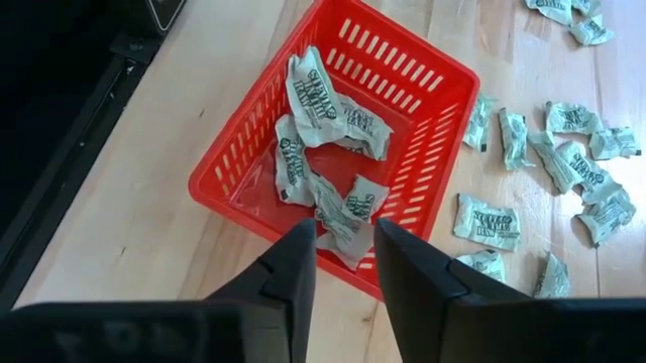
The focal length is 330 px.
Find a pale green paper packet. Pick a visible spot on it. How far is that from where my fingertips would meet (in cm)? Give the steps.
Where the fingertips would meet: pixel (352, 235), depth ≈ 10.9 cm
Pale green paper packet: pixel (512, 120), depth ≈ 27.3 cm
Forward = object depth - fingertip depth = 27.3 - 10.9 = 16.4 cm
Right of the fingertips ≈ 14.9 cm
Down from the fingertips ≈ -6.8 cm
Distance = √(forward² + right² + down²) = √(16.4² + 14.9² + (-6.8)²) = 23.2 cm
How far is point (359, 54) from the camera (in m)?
0.22
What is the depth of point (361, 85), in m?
0.24
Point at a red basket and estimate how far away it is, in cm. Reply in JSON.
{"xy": [402, 79], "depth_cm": 22.5}
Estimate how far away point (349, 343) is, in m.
0.19
